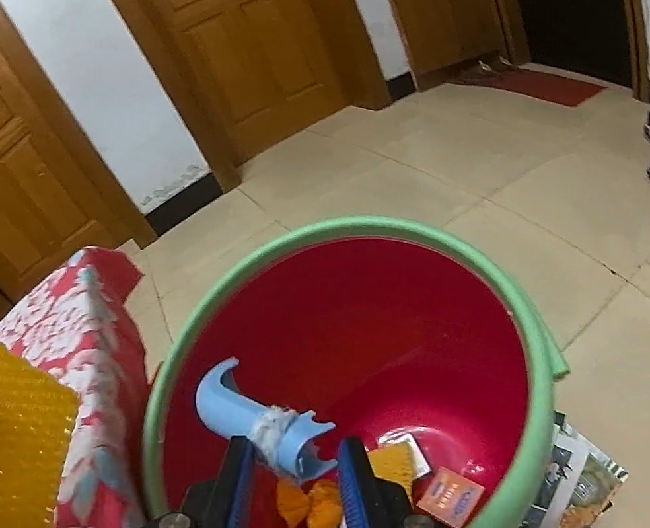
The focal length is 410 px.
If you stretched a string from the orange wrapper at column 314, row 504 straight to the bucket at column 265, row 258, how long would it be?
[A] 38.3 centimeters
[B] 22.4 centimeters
[B] 22.4 centimeters
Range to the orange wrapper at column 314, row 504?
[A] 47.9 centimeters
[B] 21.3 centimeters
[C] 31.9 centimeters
[C] 31.9 centimeters
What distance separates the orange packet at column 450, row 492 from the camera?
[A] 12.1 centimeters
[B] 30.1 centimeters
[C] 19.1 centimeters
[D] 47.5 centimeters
[B] 30.1 centimeters
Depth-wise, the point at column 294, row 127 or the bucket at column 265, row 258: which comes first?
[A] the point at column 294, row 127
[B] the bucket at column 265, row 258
[B] the bucket at column 265, row 258
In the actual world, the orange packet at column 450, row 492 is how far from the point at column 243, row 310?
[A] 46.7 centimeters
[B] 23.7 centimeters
[B] 23.7 centimeters
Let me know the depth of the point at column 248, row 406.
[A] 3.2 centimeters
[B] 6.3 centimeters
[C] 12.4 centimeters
[C] 12.4 centimeters
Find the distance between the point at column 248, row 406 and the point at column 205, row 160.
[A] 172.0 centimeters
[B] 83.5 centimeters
[A] 172.0 centimeters
